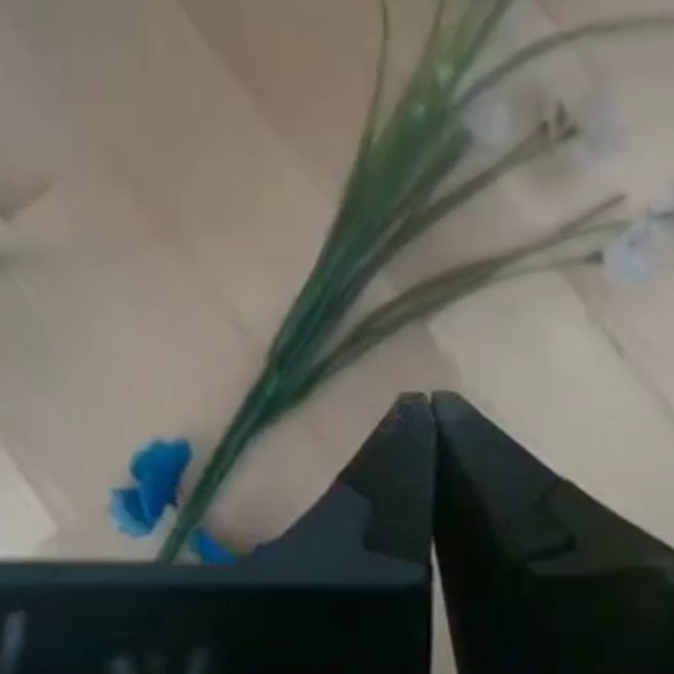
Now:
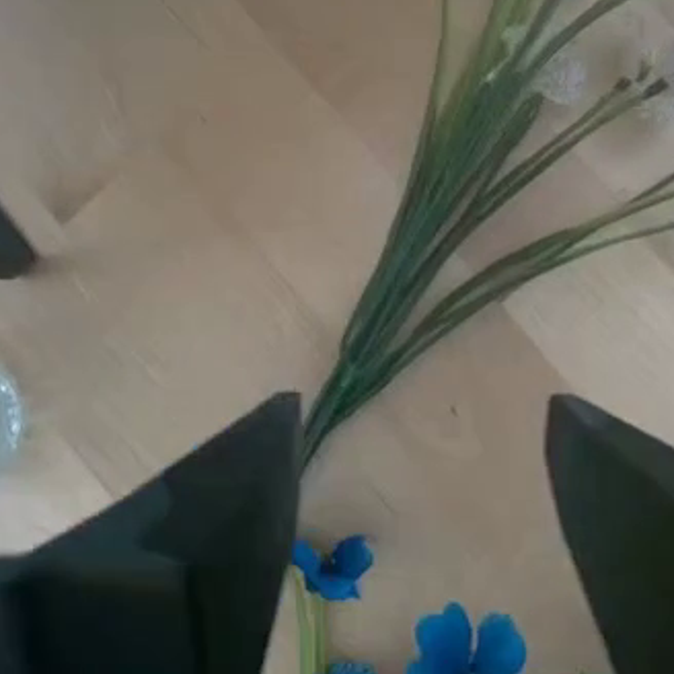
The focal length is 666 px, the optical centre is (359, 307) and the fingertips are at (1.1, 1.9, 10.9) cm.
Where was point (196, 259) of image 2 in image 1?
[135, 266]
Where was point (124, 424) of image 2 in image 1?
[57, 423]
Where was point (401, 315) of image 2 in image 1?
[327, 329]
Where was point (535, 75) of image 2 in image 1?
[462, 111]
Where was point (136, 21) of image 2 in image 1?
[91, 33]
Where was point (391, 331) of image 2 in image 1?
[317, 344]
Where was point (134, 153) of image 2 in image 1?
[81, 159]
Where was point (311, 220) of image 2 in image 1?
[247, 235]
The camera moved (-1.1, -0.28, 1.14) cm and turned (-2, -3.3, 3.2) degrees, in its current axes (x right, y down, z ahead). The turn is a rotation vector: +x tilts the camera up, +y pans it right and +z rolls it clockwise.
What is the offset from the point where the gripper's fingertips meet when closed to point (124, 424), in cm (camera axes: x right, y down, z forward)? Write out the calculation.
Same point in image 1: (57, 423)
Lens distortion: small, but there's too little parallax to triangulate reliably
Depth ~ 22.1 cm
Right of the camera = (x - centre x) * depth / focal length = (124 - 359) * 22.1 / 666 = -7.8 cm
Down from the camera = (y - centre y) * depth / focal length = (424 - 307) * 22.1 / 666 = 3.9 cm
Offset = (right, down, depth) - fingertips = (-7.8, 3.9, 22.1) - (1.1, 1.9, 10.9) = (-8.9, 2.0, 11.2) cm
Would closing now pinch that exact spot? no
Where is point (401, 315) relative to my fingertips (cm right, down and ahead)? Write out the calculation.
Same point in image 1: (327, 329)
Lens distortion: small
Without the rotation = (327, 329) rotated by (2, 3.3, -3.2) degrees = (366, 306)
Shift in x = 366 - 401 = -35 px
Pixels from centre = 366 - 359 = 7 px
Depth = (focal length * move right - pixels from centre * move ahead) / shift = (666 * (-1.1) - 7 * 1.14) / (-35) = (-732.6 - 7.98) / (-35) = -740.58 / (-35) = 21.2 cm
Right of the camera = (x - centre x) * depth / focal length = (401 - 359) * 21.2 / 666 = 1.3 cm
Down from the camera = (y - centre y) * depth / focal length = (315 - 307) * 21.2 / 666 = 0.3 cm
Offset = (right, down, depth) - fingertips = (1.3, 0.3, 21.2) - (1.1, 1.9, 10.9) = (0.2, -1.6, 10.3) cm
Would closing now pinch that exact spot? no
